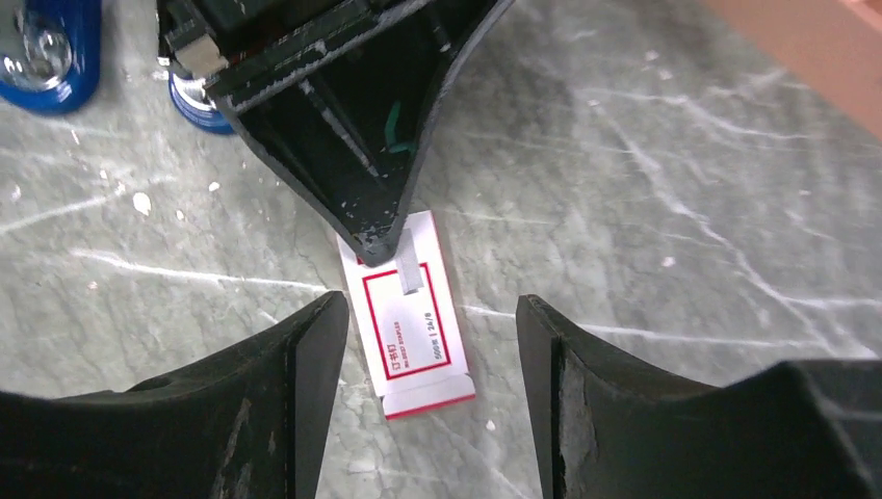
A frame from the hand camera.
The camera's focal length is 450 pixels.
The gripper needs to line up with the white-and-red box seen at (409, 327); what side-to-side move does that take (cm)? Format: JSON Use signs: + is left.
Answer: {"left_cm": 1.0}
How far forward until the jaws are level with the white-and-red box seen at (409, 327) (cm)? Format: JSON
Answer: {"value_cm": 1.1}
